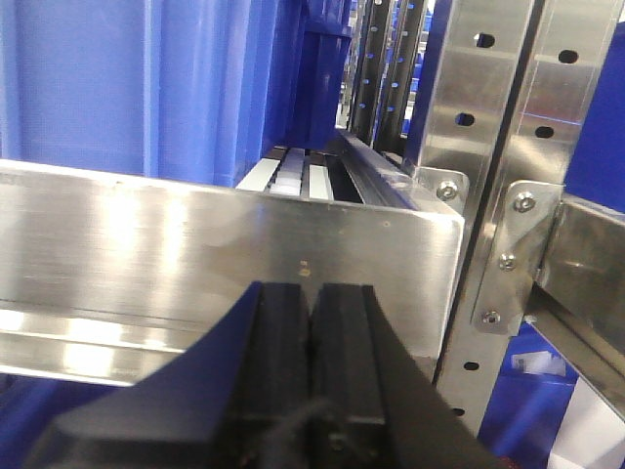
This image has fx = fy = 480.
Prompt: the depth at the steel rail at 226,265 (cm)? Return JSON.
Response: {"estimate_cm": 21.4}

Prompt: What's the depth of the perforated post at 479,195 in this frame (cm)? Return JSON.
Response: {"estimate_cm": 33.7}

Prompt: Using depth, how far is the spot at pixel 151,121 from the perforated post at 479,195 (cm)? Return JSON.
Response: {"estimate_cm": 22.5}

